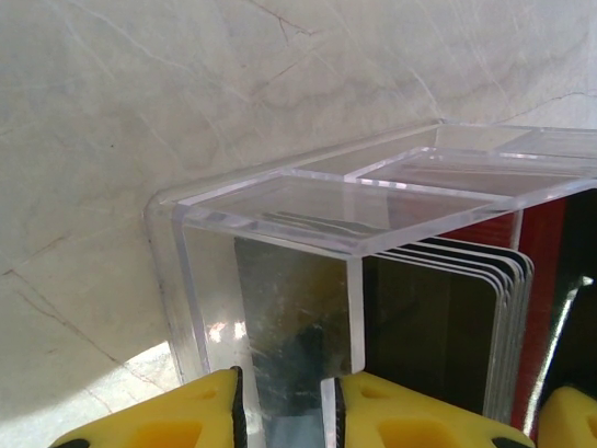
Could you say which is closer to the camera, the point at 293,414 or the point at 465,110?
the point at 293,414

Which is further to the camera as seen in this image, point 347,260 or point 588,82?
point 588,82

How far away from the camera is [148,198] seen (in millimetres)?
89

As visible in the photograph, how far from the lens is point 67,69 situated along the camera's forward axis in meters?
0.075

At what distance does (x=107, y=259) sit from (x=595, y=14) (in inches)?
7.88

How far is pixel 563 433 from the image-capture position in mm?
91

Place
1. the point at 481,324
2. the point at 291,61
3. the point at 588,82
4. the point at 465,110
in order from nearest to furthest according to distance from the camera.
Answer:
the point at 481,324, the point at 291,61, the point at 465,110, the point at 588,82

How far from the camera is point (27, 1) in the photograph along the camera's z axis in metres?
0.069

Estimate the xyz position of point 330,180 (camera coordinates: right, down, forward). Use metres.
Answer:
(0.008, -0.011, 0.110)

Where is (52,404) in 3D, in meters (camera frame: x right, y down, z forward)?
(-0.053, 0.039, 0.089)

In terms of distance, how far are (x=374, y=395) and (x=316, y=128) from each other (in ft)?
0.212

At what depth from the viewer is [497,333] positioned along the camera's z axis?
6.9cm

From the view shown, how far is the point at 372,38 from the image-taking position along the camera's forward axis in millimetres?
112

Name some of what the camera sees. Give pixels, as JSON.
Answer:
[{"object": "clear box", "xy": [270, 203]}]

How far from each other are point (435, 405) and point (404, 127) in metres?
0.082

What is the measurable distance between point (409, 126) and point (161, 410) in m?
0.101

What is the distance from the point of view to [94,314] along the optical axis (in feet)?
0.292

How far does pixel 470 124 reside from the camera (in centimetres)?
14.6
